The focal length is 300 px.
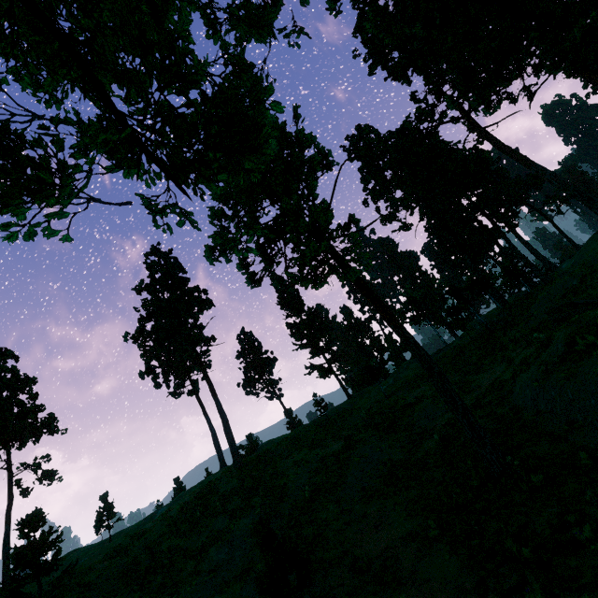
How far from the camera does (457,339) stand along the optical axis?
3891 cm

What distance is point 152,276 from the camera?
40031mm

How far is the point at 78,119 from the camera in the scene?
4.12 meters

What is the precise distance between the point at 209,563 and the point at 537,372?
58.9 feet

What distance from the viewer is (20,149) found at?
279cm

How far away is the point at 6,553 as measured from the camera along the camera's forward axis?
27000 mm

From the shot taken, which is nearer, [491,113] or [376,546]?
[376,546]

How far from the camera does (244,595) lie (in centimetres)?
1223

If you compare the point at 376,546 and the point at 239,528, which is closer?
the point at 376,546

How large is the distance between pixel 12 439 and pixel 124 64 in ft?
137

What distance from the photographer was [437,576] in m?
8.28

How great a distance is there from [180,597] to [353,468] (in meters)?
10.3

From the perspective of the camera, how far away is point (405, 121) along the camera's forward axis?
1247 inches

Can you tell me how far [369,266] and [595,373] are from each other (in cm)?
793

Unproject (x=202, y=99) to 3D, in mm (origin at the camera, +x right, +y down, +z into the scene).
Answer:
(-5680, -11717, 17562)

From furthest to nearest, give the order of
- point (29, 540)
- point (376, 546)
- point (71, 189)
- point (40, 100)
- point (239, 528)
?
point (29, 540) > point (239, 528) > point (376, 546) > point (40, 100) > point (71, 189)

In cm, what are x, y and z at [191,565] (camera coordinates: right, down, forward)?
(-619, 1531, 1716)

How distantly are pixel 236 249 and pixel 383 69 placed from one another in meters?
36.5

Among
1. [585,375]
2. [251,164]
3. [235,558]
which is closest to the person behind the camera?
[251,164]

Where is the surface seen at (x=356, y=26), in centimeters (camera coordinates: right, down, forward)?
(682, -3234, 3550)

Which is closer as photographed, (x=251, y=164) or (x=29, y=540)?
(x=251, y=164)

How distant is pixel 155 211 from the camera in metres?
4.74

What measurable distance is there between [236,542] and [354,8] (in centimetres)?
4923
